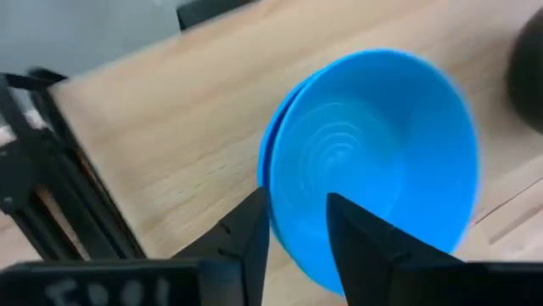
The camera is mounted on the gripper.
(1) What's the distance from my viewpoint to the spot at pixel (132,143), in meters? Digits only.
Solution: 0.172
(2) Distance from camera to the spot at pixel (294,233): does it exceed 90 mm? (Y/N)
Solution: Y.
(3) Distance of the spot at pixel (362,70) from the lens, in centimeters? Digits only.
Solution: 14.5
